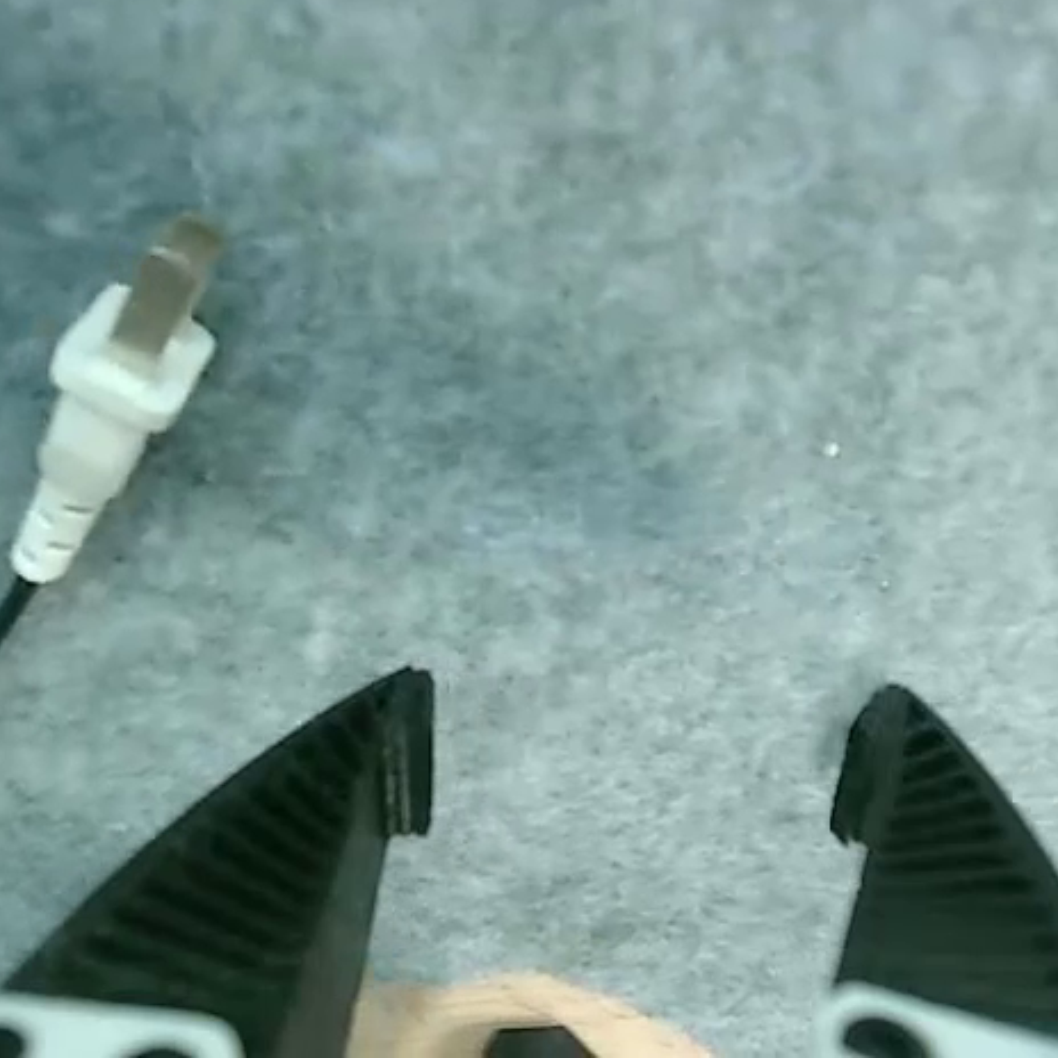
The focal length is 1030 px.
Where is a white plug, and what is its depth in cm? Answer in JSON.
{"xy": [131, 361], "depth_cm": 11.5}
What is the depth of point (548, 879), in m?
0.17
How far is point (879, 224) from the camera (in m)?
0.12
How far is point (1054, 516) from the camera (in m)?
0.14
